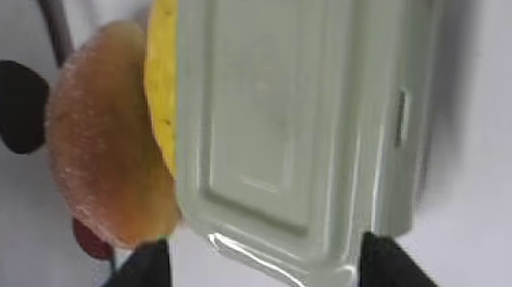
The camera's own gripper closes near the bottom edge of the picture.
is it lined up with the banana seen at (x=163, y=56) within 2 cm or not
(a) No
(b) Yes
a
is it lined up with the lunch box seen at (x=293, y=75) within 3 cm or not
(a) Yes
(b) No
a
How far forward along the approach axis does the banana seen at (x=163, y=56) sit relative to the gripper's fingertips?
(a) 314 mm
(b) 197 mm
b
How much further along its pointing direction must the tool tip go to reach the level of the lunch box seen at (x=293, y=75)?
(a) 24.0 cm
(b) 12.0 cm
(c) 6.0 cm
b
